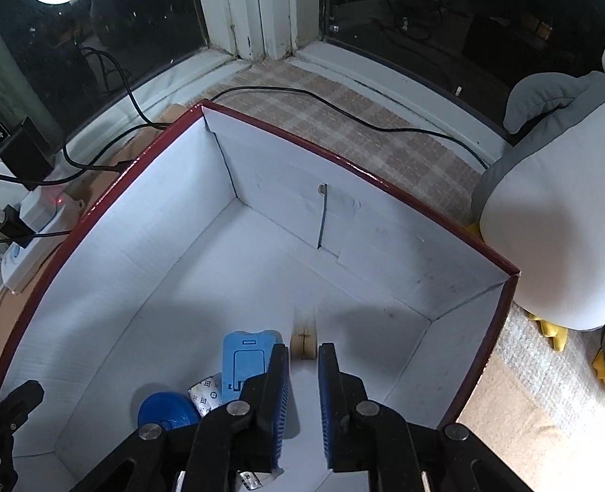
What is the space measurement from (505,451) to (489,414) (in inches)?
1.60

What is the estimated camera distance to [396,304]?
0.197m

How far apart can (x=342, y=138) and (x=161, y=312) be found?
22.8 cm

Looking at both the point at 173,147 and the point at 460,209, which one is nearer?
the point at 173,147

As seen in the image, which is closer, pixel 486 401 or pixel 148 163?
pixel 148 163

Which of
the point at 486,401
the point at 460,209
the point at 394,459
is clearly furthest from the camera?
the point at 460,209

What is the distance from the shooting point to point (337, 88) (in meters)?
0.313

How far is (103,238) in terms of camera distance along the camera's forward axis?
0.440 feet

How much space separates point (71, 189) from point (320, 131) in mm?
284

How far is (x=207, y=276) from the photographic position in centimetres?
20.8

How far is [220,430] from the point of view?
0.060 meters

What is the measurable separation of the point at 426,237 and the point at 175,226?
0.159 metres

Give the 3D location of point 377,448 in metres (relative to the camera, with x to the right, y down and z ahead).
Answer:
(0.018, 0.048, 0.055)

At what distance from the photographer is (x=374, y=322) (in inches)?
7.56

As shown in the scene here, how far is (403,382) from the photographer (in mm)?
160

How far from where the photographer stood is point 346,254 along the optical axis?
19.7 centimetres

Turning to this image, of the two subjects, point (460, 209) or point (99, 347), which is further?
point (460, 209)

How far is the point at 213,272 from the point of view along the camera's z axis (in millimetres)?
210

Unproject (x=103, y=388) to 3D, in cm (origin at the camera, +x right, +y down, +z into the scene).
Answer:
(-15.9, 10.8, 16.8)

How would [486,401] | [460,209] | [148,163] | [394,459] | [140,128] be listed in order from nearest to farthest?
[394,459] → [148,163] → [486,401] → [460,209] → [140,128]

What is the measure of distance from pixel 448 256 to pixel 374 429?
91 mm

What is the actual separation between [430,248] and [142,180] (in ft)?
0.508

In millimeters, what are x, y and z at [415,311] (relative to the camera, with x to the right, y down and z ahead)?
(81, 45, 193)
